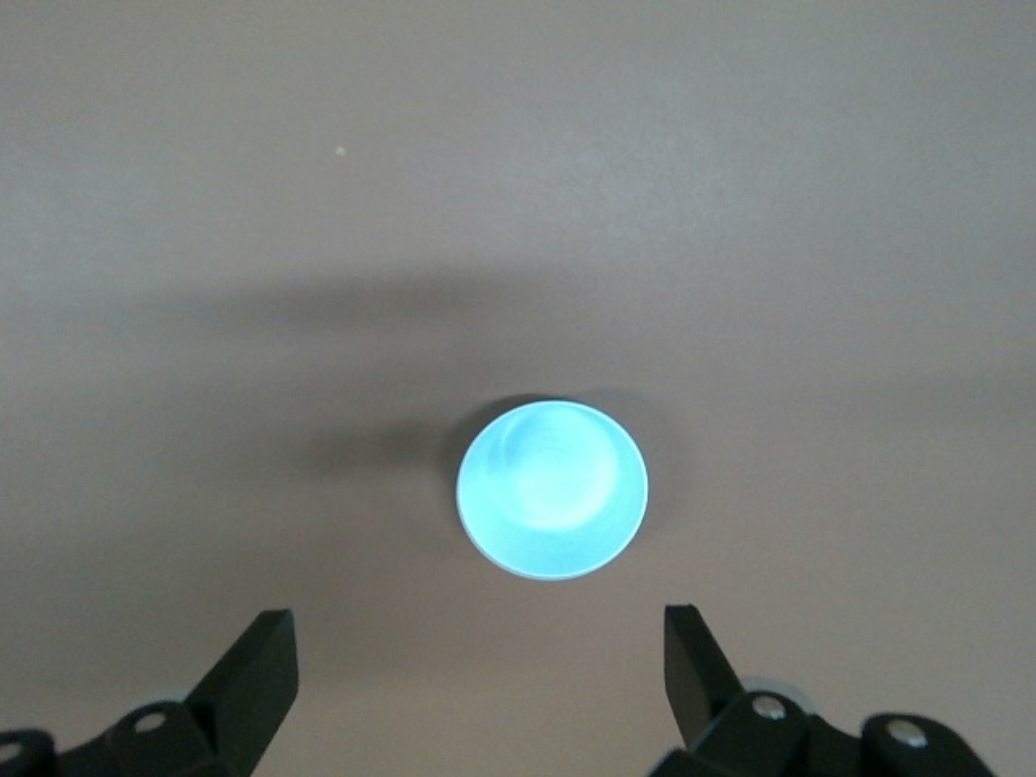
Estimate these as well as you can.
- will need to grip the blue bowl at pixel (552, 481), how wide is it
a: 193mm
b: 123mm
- b
